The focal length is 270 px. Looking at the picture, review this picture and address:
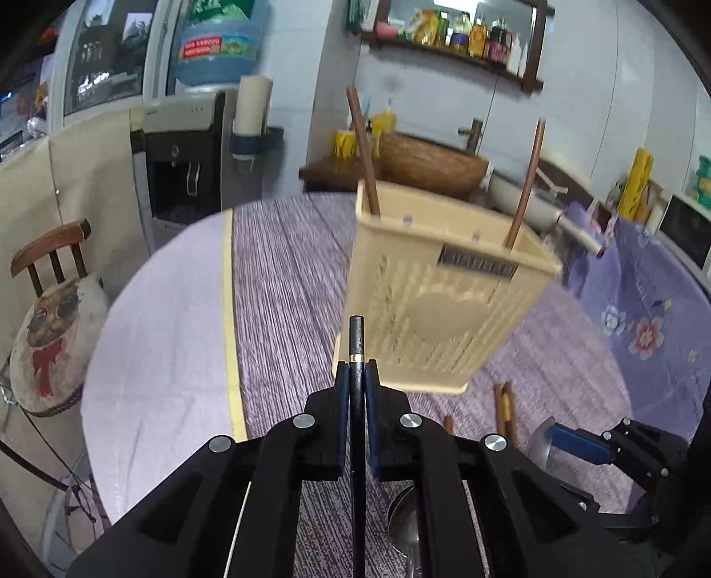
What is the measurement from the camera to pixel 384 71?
0.844 meters

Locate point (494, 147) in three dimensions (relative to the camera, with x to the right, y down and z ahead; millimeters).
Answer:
(589, -644, 927)

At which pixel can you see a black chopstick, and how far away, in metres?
(356,347), 0.123 metres

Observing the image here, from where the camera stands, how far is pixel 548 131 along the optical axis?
797 mm

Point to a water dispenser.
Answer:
[187, 160]

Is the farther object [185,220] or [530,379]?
[185,220]

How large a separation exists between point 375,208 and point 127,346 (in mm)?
272

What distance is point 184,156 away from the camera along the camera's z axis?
570mm

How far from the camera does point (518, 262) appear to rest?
141mm

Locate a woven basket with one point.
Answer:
(427, 165)

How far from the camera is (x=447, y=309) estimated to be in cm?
16.8

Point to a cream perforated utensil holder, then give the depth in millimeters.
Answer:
[445,303], 164 millimeters

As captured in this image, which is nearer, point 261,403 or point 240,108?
point 261,403

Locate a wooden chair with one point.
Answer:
(49, 249)

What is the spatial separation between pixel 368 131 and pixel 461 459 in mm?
1128

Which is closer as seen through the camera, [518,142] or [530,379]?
[530,379]

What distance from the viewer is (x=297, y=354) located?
24.8cm

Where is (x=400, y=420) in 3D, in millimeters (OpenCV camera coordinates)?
(14, 38, 79)

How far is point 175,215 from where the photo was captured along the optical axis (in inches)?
28.96

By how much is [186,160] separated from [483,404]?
33.30 inches

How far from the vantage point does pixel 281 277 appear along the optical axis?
0.329m

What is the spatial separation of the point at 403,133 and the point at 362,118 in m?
0.930
